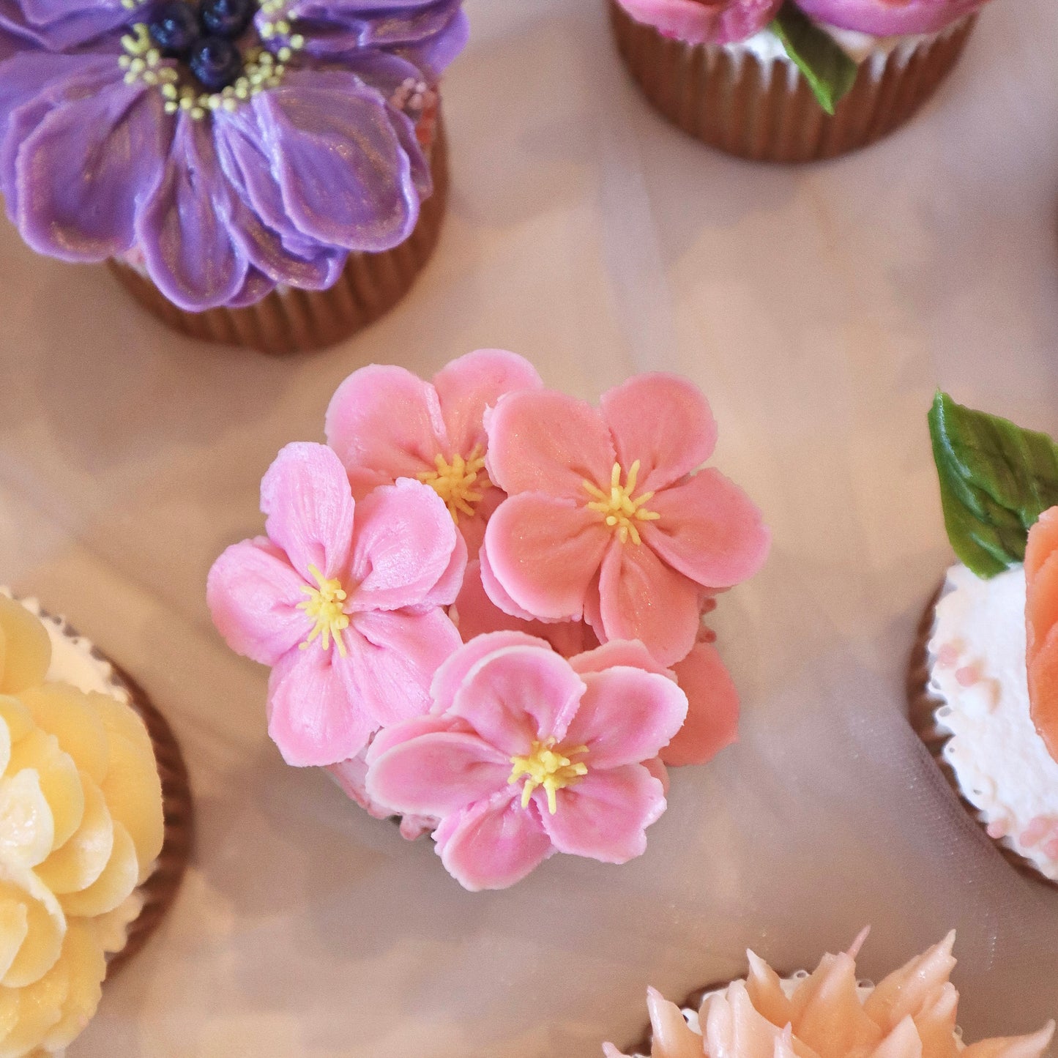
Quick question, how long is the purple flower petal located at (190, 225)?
Approx. 3.7 centimetres
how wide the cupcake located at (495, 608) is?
Approx. 7.9 centimetres
